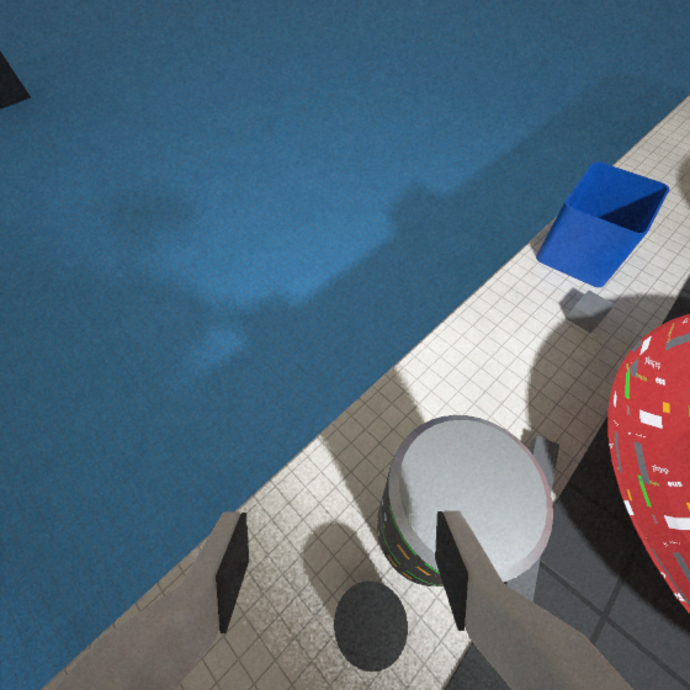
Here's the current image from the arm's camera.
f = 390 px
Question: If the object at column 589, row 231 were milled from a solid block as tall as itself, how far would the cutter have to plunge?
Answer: about 6.2cm

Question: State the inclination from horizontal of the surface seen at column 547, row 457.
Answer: about 0°

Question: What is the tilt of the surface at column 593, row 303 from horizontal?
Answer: about 0°

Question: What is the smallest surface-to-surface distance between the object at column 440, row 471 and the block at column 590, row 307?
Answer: about 18.8cm

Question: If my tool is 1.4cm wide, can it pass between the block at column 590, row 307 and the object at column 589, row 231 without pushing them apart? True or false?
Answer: true

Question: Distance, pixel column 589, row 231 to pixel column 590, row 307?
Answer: about 6.5cm

